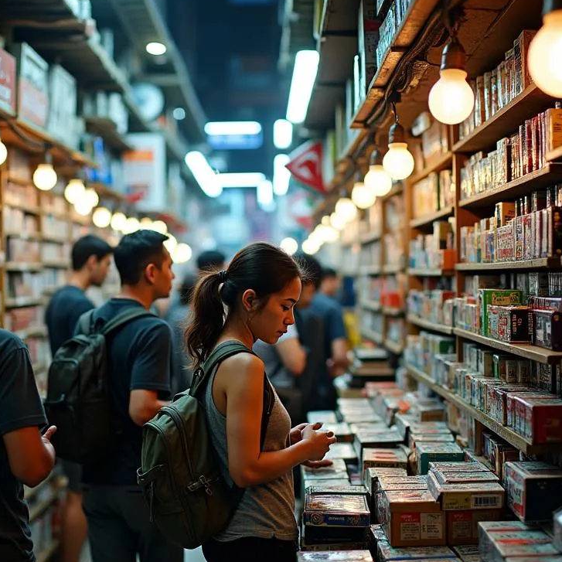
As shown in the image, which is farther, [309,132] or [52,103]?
[309,132]

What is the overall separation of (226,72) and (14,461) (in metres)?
20.3

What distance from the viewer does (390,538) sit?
2.69 m

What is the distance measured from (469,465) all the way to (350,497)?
53 centimetres

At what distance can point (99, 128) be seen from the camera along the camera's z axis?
8.06 meters

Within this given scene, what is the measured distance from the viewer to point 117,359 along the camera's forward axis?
3.32 meters

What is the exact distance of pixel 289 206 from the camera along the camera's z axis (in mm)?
14489

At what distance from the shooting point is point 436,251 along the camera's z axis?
4.48 metres

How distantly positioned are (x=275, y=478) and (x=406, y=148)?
6.57ft

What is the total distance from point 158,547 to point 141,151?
7.71 metres

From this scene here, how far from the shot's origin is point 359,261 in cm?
887

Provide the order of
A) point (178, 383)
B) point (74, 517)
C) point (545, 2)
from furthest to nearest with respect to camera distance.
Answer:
point (74, 517) → point (178, 383) → point (545, 2)

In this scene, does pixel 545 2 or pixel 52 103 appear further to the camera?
pixel 52 103

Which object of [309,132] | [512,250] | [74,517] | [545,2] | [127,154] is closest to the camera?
[545,2]

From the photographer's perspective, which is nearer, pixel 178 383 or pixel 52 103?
pixel 178 383

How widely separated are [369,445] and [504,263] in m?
1.22

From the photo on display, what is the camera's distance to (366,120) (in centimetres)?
414

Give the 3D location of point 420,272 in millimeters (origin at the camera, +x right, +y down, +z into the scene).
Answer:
(961, -58, 4881)

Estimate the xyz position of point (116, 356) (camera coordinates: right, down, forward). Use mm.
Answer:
(-786, 362, 3323)

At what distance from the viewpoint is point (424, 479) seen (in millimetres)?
3008

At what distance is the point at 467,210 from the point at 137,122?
23.8ft

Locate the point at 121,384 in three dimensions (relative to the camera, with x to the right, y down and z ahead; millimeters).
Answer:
(-759, 494, 3320)

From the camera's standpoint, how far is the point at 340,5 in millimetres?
4015
